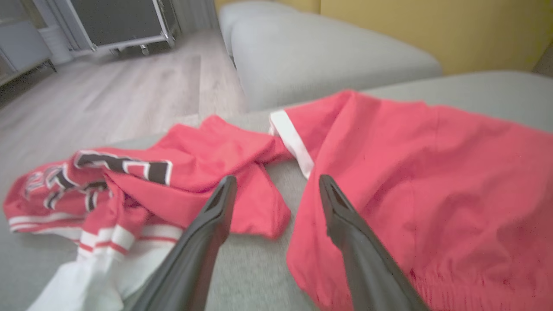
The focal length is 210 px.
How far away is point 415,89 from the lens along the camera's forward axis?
1.263ft

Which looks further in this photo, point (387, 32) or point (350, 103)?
point (387, 32)

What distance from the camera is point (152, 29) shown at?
1952 mm

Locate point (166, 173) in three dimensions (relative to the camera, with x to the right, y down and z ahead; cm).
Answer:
(-9.4, 0.7, 17.8)

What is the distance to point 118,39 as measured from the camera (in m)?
1.93

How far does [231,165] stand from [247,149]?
0.098 ft

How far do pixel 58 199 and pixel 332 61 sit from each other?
617mm

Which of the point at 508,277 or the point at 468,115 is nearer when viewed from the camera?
the point at 508,277

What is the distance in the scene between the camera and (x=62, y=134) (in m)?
1.09

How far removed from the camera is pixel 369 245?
0.221ft

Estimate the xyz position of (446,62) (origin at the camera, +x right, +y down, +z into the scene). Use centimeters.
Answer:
(53.6, -32.7, 64.8)

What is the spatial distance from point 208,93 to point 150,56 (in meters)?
1.34

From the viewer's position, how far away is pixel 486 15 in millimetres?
523

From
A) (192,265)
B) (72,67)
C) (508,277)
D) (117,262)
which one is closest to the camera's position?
(192,265)

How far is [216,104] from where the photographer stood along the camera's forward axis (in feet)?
3.96

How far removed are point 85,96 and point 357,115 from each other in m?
1.96

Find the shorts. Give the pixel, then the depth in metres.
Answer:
(432, 181), 0.161 metres

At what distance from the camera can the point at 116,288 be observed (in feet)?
0.48
